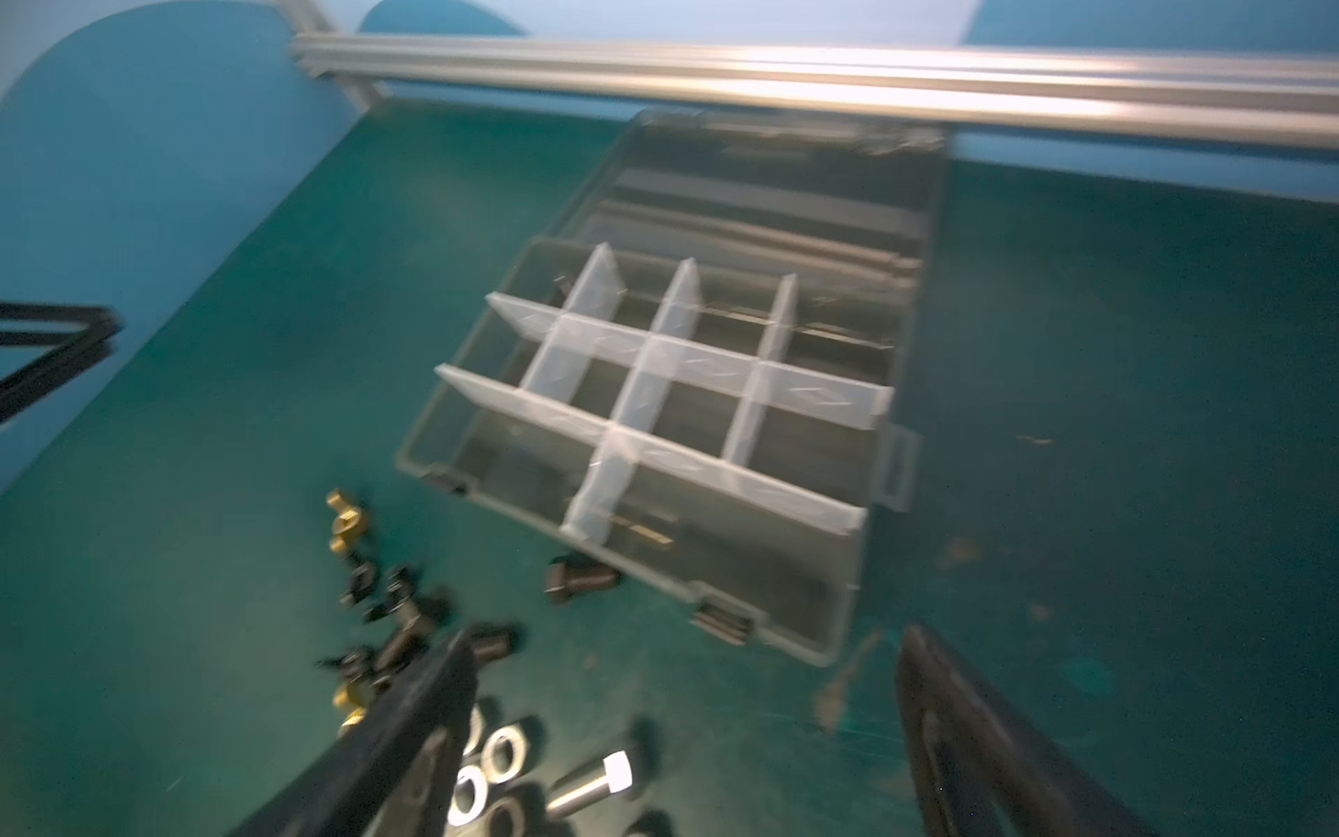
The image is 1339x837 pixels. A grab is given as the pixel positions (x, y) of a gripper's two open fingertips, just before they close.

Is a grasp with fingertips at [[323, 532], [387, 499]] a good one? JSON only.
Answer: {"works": true}

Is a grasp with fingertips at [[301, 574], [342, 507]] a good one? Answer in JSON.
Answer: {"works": false, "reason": "finger_hits_object"}

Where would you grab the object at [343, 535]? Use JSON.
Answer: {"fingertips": [[351, 560], [354, 486]]}

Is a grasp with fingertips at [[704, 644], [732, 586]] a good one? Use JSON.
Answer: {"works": true}

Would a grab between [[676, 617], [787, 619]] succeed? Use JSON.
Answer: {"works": true}

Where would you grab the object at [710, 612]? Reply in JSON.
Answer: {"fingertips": [[715, 660], [741, 582]]}

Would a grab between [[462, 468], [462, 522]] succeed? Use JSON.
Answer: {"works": true}

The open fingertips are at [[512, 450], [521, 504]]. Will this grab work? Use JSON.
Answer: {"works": false, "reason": "misses"}

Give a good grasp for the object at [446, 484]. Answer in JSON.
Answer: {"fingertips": [[445, 511], [470, 467]]}

